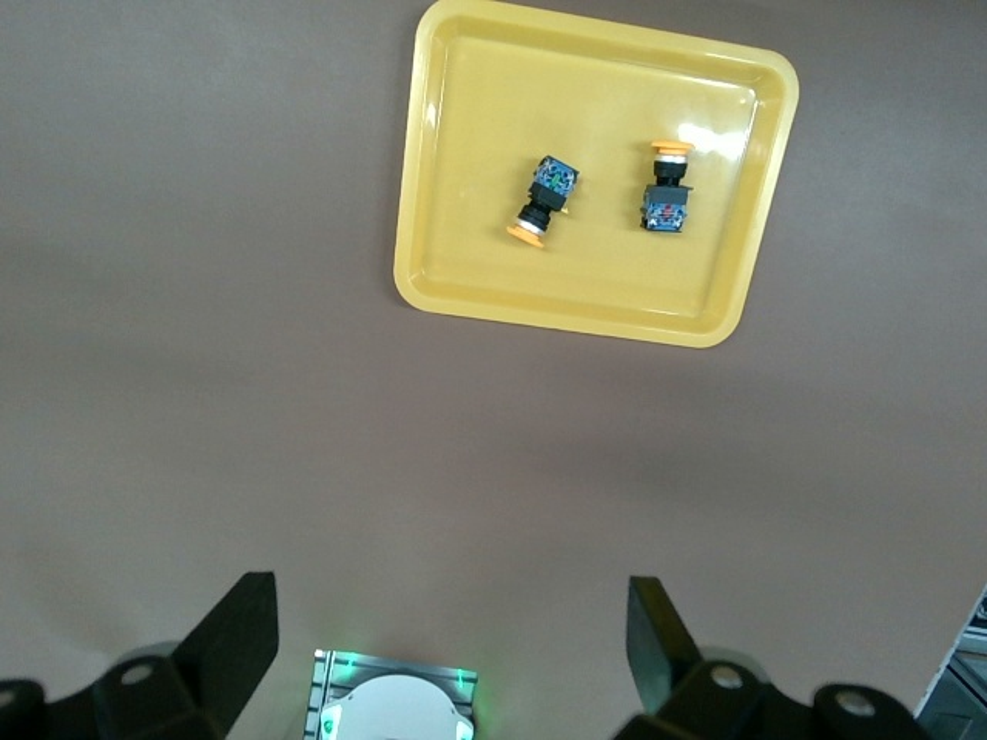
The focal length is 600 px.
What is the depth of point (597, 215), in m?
0.569
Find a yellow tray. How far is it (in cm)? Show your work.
Position in the image: (515, 85)
Edge pixels: (406, 148), (769, 198)
Apparent span = sqrt((769 - 406)^2 + (198 - 148)^2) = 366 px
Actual span: about 33.3 cm
Depth = focal length * actual span / apparent span = 600 * 33.3 / 366 = 54.6 cm
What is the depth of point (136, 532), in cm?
65.2
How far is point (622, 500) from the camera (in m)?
0.661
